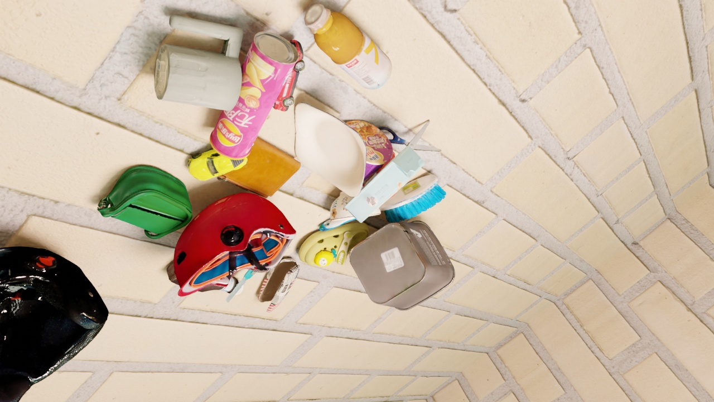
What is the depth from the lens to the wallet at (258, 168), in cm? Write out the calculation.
Edges: (218, 177), (300, 163)
True span across the line of sight ≈ 15.7 cm
Apparent span = √((300 - 218)² + (177 - 163)²) = 83 px
Focal length ≈ 510 px
Depth = focal length · true span / apparent span = 510 · 15.7 / 83 = 96.5 cm
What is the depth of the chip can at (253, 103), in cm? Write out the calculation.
Edges: (282, 36), (228, 157)
True span across the line of sight ≈ 20.7 cm
Apparent span = √((282 - 228)² + (157 - 36)²) = 133 px
Depth = focal length · true span / apparent span = 510 · 20.7 / 133 = 79.4 cm
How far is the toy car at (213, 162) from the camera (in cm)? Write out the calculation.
Edges: (193, 176), (247, 156)
True span across the line of sight ≈ 10.1 cm
Apparent span = √((247 - 193)² + (176 - 156)²) = 58 px
Depth = focal length · true span / apparent span = 510 · 10.1 / 58 = 88.8 cm
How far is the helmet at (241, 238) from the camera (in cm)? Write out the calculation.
Edges: (174, 281), (284, 215)
True span across the line of sight ≈ 24.4 cm
Apparent span = √((284 - 174)² + (281 - 215)²) = 128 px
Depth = focal length · true span / apparent span = 510 · 24.4 / 128 = 97.2 cm
